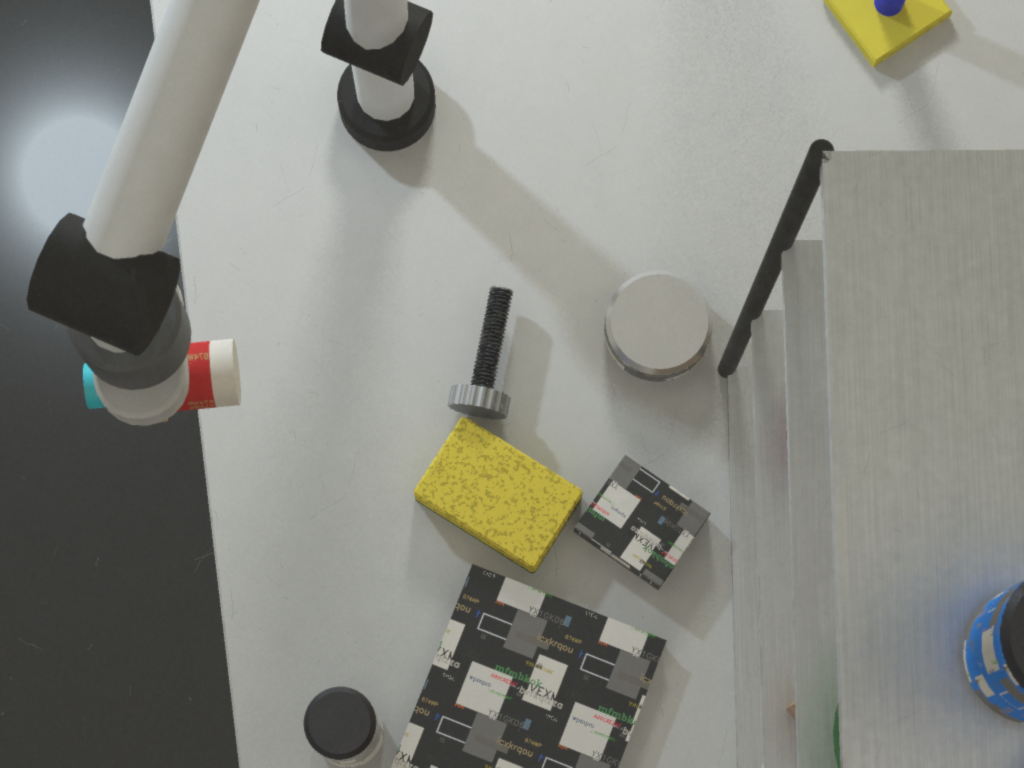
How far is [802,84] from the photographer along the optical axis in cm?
204.6

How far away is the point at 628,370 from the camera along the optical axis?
6.508 feet

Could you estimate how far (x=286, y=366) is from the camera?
1.996 m

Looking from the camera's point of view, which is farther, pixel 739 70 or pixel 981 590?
pixel 739 70

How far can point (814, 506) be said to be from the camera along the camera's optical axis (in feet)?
5.139

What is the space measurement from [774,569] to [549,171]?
43.7 centimetres

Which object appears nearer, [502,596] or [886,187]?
[886,187]

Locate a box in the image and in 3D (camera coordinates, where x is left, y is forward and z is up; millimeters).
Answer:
(641,522), at (-101, 1945, -108)

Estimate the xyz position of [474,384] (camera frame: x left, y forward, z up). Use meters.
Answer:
(0.030, 1.965, 0.000)

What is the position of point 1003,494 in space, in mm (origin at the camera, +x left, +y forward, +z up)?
(-270, 1369, -61)

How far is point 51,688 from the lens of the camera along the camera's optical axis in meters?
2.727

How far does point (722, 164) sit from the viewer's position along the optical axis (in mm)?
2032

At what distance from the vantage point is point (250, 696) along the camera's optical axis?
6.377 feet

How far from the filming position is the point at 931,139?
203.7 centimetres

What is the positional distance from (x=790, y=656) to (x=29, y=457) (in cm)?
127.2

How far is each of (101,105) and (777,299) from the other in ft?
3.679

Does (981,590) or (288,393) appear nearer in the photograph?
(981,590)
